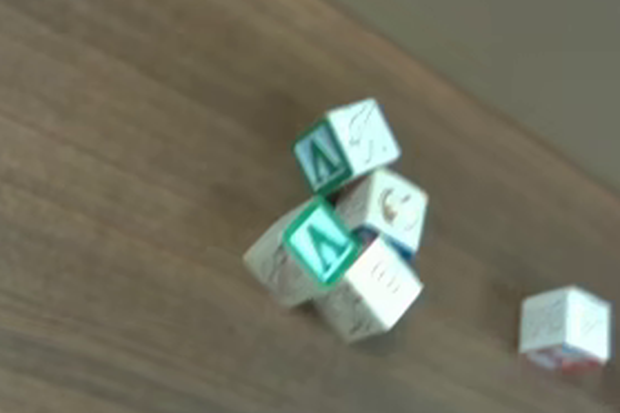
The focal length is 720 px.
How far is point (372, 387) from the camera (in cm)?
31.3
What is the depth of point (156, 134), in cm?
29.7
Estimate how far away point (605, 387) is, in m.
0.38
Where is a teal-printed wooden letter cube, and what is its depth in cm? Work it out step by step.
Pixel: (347, 145)
Edges: (302, 165), (386, 124)
Size in pixels = sqrt((386 - 302)**2 + (165 - 124)**2) = 93 px
Actual size ~ 4.0 cm
Distance = focal length * actual size / size in pixels = 720 * 4.0 / 93 = 31.0 cm
